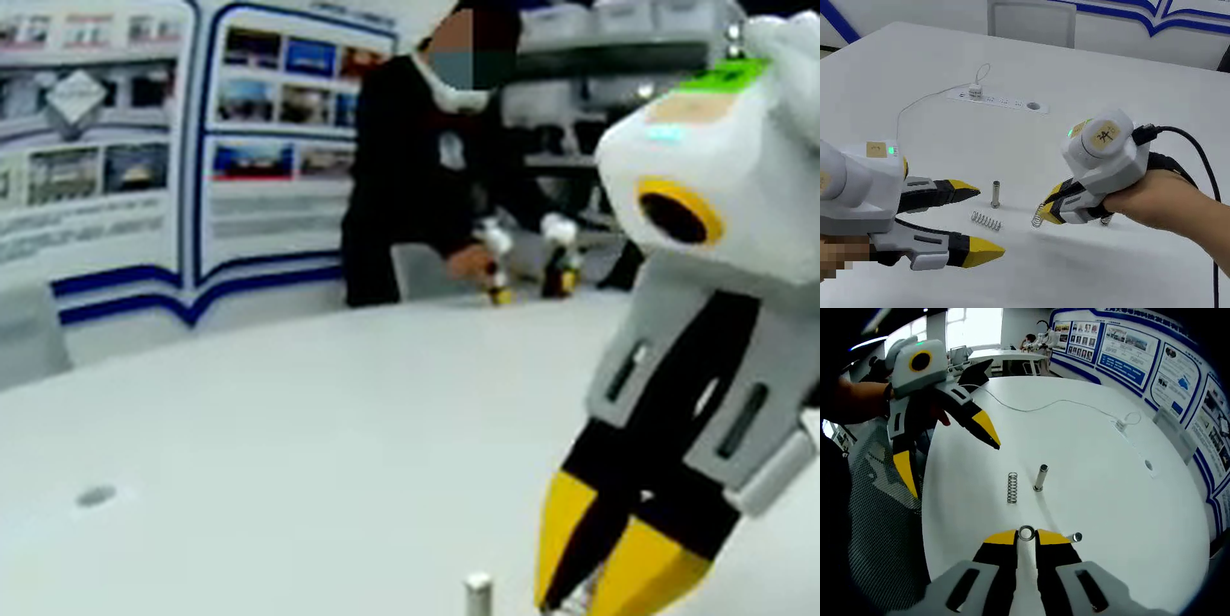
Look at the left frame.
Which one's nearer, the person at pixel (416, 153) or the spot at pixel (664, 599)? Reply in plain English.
Looking at the person at pixel (416, 153) and the spot at pixel (664, 599), the camera sits closer to the spot at pixel (664, 599).
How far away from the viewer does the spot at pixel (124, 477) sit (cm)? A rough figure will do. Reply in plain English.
The spot at pixel (124, 477) lies at roughly 51 cm from the camera.
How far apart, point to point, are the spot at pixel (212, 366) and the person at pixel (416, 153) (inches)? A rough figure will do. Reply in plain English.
The actual distance between the spot at pixel (212, 366) and the person at pixel (416, 153) is close to 32 in.
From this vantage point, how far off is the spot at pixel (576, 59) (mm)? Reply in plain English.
Along the camera's viewing axis, the spot at pixel (576, 59) is 2685 mm out.
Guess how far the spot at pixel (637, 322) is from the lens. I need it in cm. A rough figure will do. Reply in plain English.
Looking through the camera, the spot at pixel (637, 322) is about 21 cm away.
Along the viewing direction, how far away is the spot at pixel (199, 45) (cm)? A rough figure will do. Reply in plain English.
The distance from the camera to the spot at pixel (199, 45) is 216 cm.
